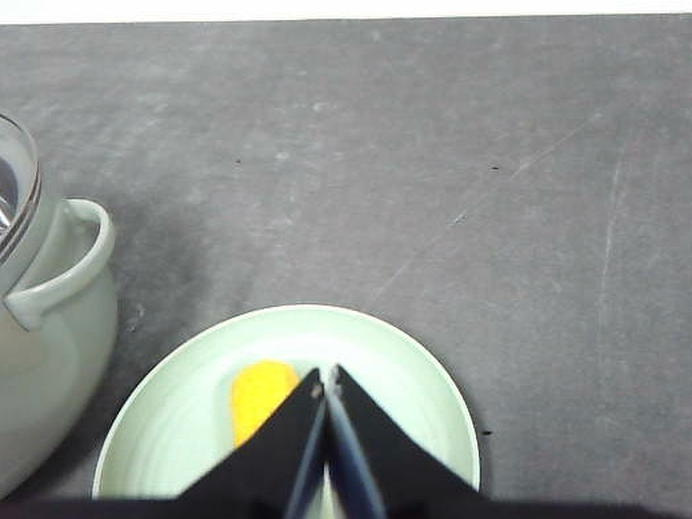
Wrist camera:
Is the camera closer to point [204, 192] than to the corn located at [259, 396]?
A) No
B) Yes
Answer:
A) No
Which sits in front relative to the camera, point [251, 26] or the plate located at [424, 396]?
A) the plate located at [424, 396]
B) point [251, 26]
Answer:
A) the plate located at [424, 396]
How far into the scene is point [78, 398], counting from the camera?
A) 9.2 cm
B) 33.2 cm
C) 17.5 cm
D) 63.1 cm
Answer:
B) 33.2 cm
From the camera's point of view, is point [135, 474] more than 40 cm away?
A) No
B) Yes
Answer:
A) No
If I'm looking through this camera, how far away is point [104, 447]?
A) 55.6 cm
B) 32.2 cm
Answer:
B) 32.2 cm
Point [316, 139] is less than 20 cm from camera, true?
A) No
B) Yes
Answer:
A) No
